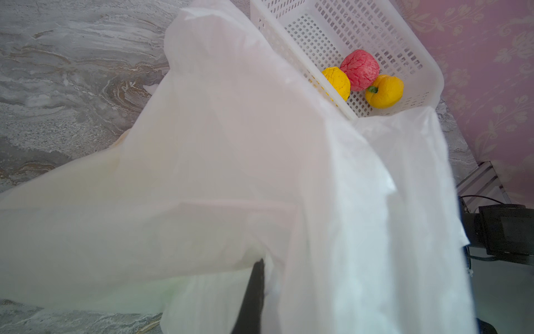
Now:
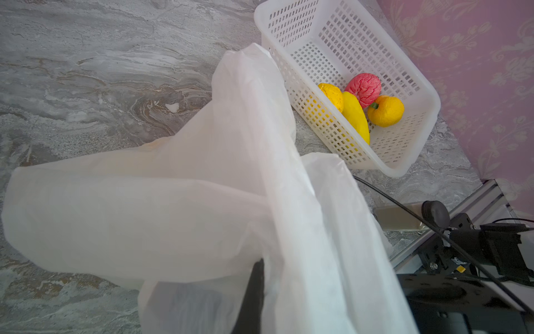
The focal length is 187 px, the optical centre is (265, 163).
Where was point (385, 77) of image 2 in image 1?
[386, 54]
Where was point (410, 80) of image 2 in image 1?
[413, 57]
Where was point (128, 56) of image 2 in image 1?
[96, 28]
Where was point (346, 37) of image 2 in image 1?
[345, 7]
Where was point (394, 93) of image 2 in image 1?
[395, 72]
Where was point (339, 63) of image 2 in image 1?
[337, 38]
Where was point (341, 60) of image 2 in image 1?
[339, 35]
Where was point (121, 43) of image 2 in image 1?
[86, 12]
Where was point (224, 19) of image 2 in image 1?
out of view
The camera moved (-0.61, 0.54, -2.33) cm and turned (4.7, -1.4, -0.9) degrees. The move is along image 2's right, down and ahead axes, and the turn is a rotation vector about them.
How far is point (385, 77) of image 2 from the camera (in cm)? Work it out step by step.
Same point in image 1: (386, 54)
Lens distortion: small, but non-square pixels can throw off triangulation
Estimated depth ≈ 42.1 cm
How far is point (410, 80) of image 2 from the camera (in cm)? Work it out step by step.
Same point in image 1: (413, 57)
Lens distortion: small, but non-square pixels can throw off triangulation
Estimated depth ≈ 39.7 cm
